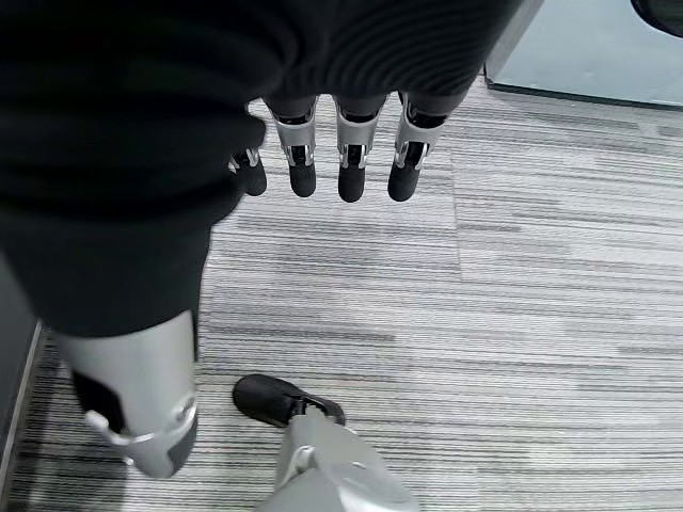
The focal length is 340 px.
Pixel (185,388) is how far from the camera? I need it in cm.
8.5

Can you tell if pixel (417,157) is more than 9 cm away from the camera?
Yes.

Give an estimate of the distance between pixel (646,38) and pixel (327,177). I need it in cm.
62.1

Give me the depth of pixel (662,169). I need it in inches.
28.6

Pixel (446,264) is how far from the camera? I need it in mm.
623

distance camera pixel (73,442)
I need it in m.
0.494

